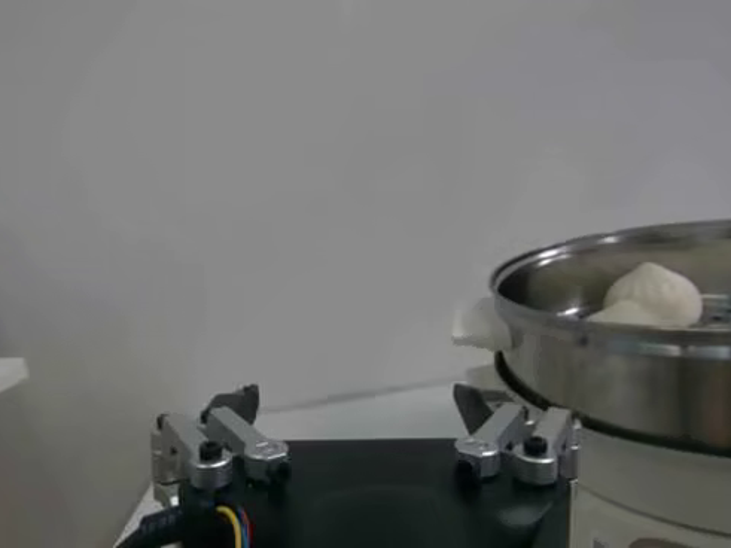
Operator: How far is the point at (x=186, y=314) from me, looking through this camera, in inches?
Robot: 27.5 in
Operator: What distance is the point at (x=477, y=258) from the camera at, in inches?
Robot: 27.7 in
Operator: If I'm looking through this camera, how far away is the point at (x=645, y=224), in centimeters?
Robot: 71.1 cm
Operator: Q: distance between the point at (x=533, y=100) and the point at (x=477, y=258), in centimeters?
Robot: 21.9 cm
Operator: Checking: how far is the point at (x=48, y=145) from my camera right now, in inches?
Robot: 25.2 in
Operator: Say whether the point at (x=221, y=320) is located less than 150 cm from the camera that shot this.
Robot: yep
